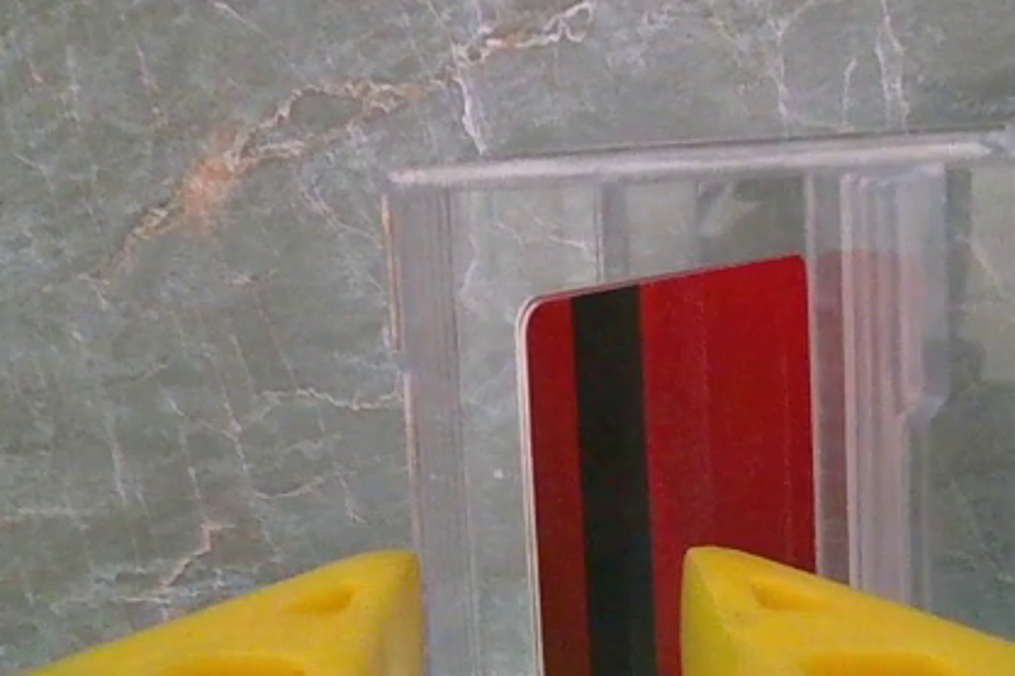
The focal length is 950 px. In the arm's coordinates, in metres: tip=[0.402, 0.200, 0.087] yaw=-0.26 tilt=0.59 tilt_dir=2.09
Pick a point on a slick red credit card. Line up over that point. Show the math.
Slick red credit card: at (733, 392)
Where the gripper would land: (562, 583)
Gap right in the image ≈ 0.011 m
Gap up in the image ≈ 0.016 m
Image right, in the arm's axes = (cos(yaw), sin(yaw)) = (cos(-0.26), sin(-0.26)) = (0.966, -0.257)
Image up, in the arm's axes = (-sin(yaw), cos(yaw)) = (0.257, 0.966)
Move = gap right * image right + gap up * image up = 0.011 * (0.966, -0.257) + 0.016 * (0.257, 0.966) = (0.015, 0.013) m
Goal = tip + move = (0.402, 0.200) + (0.015, 0.013) = (0.417, 0.213) m
Distance to move = sqrt(0.015^2 + 0.013^2) = 0.01985 m
Already lined up (within 0.02 m)? 0.01985 < 0.02, so yes
